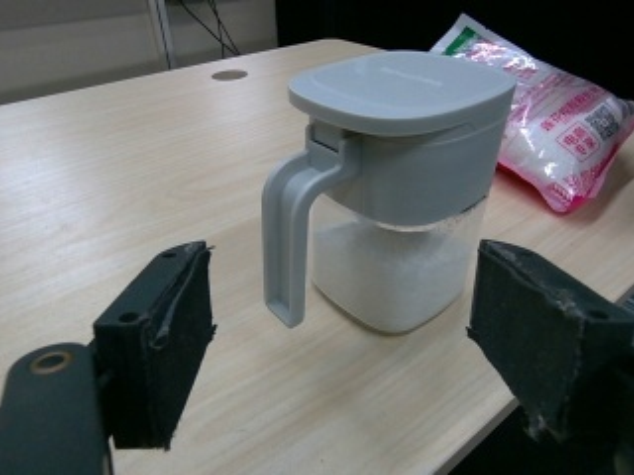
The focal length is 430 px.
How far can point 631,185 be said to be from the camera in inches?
12.94

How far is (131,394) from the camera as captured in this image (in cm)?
6.7

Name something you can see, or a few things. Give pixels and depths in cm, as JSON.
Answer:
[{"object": "jug", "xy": [391, 187], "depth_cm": 16.1}]

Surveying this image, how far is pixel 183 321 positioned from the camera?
0.256 feet

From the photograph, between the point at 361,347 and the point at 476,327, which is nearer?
the point at 476,327

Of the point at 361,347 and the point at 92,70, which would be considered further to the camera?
the point at 92,70

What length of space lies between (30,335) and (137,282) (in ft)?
0.596

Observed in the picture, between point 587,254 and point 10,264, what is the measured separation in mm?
353

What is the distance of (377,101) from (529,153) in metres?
0.201

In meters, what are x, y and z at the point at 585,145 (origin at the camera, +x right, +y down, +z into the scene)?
(0.186, -0.064, 0.300)

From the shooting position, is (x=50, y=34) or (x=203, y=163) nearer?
(x=203, y=163)

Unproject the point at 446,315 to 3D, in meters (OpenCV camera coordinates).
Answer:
(0.067, 0.041, 0.224)

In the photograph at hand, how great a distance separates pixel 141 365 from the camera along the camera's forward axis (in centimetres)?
6.6

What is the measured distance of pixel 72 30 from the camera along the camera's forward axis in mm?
1372

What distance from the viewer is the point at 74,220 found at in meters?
0.299

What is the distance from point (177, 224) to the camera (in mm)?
293

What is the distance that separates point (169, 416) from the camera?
0.071 metres
